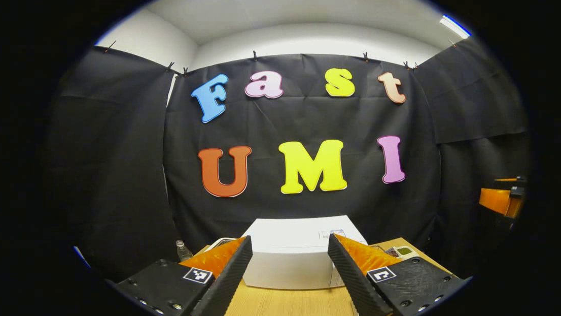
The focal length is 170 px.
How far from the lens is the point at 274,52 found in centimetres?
89.9

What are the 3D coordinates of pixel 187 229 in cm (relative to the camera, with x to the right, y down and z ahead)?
(-57.4, 48.0, 77.8)

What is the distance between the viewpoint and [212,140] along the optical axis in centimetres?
83.9

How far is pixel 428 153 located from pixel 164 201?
1.615 m

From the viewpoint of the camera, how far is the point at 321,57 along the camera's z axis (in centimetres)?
86.6

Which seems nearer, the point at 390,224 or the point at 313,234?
the point at 313,234

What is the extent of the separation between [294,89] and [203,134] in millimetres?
593

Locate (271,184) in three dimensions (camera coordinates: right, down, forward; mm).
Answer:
(-45, 148, 802)

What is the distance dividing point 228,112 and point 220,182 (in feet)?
1.433

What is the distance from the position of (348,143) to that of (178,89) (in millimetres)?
1174

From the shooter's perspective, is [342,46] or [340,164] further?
[342,46]

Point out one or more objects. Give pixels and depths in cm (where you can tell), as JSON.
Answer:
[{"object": "small clear bottle", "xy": [183, 250]}, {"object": "wooden bench", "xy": [294, 310]}, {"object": "white microwave oven", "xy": [302, 254], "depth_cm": 36.2}]

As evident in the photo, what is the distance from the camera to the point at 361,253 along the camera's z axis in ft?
0.276

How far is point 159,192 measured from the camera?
2.350 feet

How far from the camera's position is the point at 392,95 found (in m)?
0.781

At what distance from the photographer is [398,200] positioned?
2.332 ft

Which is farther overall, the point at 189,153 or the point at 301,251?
the point at 189,153

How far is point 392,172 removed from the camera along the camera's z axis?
0.727 metres
